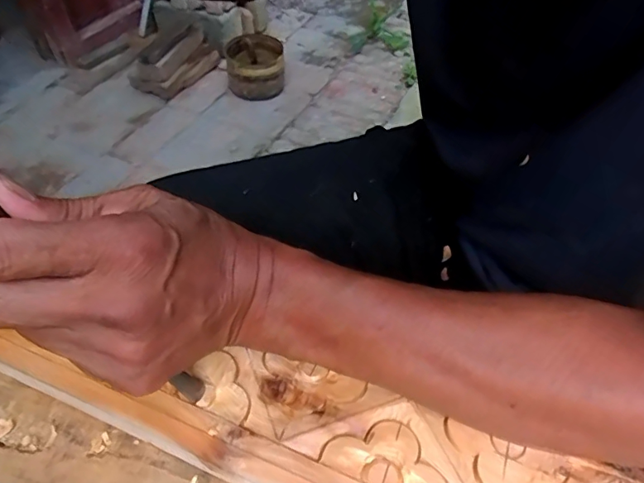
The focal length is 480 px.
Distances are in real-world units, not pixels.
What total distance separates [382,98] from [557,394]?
1.229 m

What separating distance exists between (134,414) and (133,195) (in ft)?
0.396

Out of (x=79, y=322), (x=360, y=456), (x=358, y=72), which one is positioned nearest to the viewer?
(x=79, y=322)

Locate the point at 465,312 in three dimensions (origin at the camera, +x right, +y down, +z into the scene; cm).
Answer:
(7.2, 3.5, 23.9)

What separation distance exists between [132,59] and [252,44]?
449 mm

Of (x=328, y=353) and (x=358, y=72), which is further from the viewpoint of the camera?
(x=358, y=72)

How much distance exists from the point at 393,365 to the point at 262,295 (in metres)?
0.075

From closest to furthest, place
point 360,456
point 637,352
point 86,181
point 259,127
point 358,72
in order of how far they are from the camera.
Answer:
point 637,352, point 360,456, point 86,181, point 259,127, point 358,72

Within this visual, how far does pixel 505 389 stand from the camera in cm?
22.7

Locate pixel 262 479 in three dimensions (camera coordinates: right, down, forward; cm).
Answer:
(-3.0, 12.1, 24.4)

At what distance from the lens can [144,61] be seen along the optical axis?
1267 millimetres

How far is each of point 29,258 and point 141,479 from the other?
155 millimetres

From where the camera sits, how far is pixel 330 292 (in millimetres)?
246

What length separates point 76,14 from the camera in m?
1.423

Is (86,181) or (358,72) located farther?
(358,72)

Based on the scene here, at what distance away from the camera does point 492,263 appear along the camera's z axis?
1.312 ft

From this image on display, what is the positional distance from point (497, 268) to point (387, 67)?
3.958 ft

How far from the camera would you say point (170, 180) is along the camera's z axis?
39.1 centimetres

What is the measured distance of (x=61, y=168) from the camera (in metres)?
1.127

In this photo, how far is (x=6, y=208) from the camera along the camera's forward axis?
19.1cm

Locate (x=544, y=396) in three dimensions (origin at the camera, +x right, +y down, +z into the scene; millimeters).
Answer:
(103, 72, 221)

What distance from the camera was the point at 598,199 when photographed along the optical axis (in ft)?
0.831

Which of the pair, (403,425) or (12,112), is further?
(12,112)
